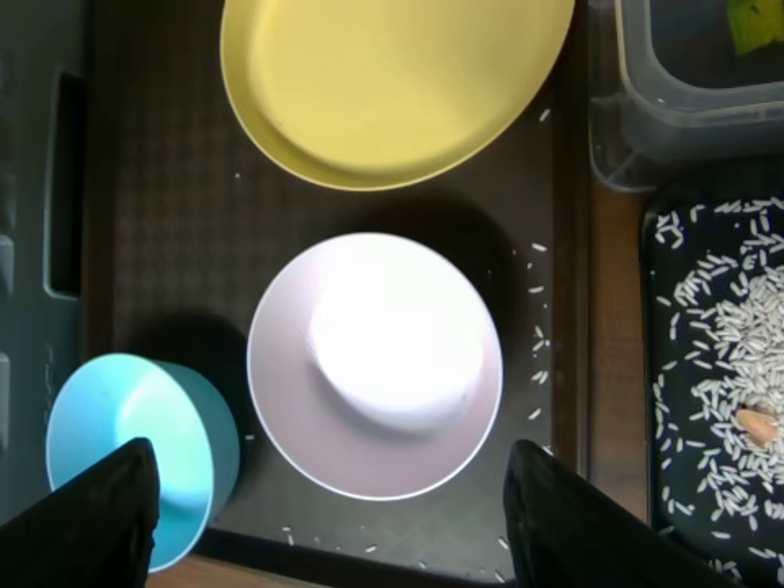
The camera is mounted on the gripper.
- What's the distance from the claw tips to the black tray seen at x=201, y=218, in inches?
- approx. 10.1 in
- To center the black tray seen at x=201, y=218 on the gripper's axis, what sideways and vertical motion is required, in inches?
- 3.1 in to the left, then 0.9 in down
